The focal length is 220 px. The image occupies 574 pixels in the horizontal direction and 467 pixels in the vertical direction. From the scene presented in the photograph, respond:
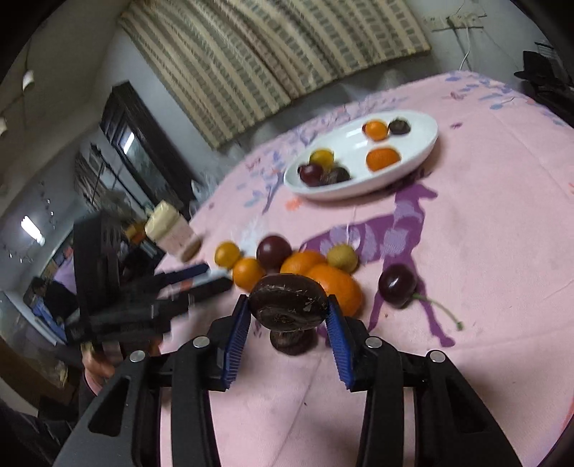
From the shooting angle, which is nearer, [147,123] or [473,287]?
[473,287]

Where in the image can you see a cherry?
(397,286)

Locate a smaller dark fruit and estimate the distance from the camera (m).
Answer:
[290,341], 0.146 m

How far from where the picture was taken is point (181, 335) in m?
0.26

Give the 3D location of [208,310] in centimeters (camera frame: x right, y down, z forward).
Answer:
(-10.3, 8.6, 26.5)

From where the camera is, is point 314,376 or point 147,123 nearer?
point 314,376

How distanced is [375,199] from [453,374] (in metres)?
0.21

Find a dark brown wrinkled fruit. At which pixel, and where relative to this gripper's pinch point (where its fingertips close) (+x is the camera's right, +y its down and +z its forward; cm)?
(289,305), offset (-0.1, -0.7, -2.5)

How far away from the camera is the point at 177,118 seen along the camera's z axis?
1282 mm

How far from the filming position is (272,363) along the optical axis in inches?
6.42

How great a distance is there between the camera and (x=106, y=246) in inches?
5.65

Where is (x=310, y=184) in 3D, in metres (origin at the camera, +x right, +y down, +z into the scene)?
(0.032, -0.086, 0.306)

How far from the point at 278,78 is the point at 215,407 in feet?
3.84

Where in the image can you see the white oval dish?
(425,144)

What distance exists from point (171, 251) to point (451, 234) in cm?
45.6

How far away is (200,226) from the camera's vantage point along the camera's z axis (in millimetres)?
529

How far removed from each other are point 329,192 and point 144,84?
6.016 feet

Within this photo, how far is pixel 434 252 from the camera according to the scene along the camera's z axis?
149 millimetres

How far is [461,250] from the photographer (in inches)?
5.21

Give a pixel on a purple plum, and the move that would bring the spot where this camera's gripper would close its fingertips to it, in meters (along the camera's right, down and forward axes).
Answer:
[273, 252], offset (-0.016, -0.029, 0.095)

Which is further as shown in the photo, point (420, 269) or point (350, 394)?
point (420, 269)

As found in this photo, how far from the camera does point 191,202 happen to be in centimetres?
132.9
